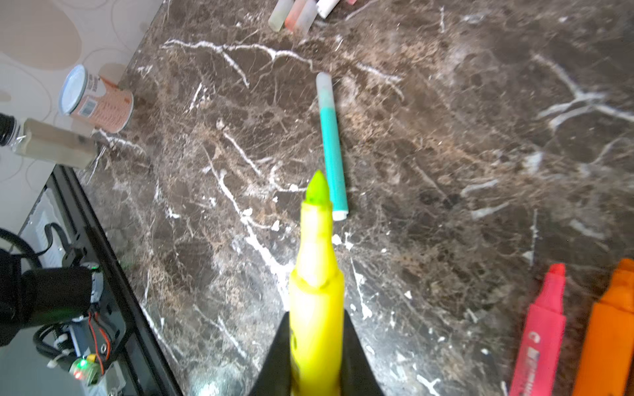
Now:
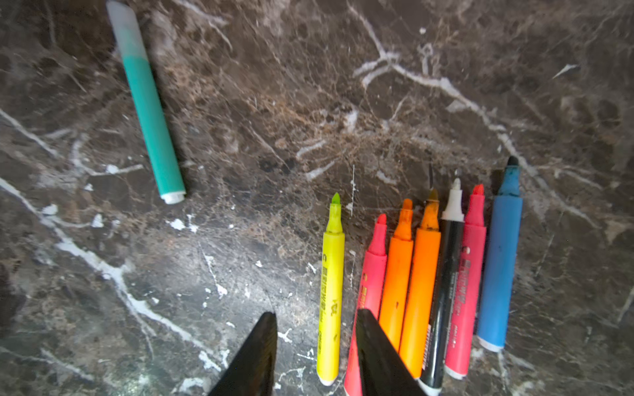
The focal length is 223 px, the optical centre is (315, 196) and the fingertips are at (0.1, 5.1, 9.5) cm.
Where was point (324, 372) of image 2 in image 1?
out of view
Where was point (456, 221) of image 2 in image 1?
out of view
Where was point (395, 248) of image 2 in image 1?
[604, 318]
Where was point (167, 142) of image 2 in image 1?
[340, 170]
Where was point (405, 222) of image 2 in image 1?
[625, 288]
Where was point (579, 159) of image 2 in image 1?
out of view
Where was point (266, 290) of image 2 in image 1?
[414, 325]
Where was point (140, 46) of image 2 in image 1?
[332, 101]
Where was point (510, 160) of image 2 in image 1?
out of view
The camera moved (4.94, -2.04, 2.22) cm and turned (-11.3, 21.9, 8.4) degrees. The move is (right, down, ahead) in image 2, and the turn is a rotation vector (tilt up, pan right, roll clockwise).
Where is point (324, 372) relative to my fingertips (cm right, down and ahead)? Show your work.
In image 1: out of view, so can't triangulate
Depth by eye ≈ 15.4 cm
Right of the camera ≈ 0.6 cm
Down from the camera ≈ 11.3 cm
From the fingertips = (right, down, depth) - fingertips = (0.6, 11.3, 15.4) - (0.1, 5.1, 9.5) = (0.5, 6.2, 5.9) cm
If I closed now, would that point be between the fingertips? no
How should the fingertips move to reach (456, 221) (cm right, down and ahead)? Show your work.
In image 1: out of view, so can't triangulate
Depth by eye ≈ 14.8 cm
Right of the camera = (x - centre x) · depth / focal length = (456 - 315) · 14.8 / 223 = 9.4 cm
Down from the camera = (y - centre y) · depth / focal length = (221 - 196) · 14.8 / 223 = 1.7 cm
From the fingertips = (right, down, depth) - fingertips = (9.4, 1.7, 14.8) - (0.1, 5.1, 9.5) = (9.3, -3.4, 5.3) cm
If I closed now, would that point be between the fingertips? no
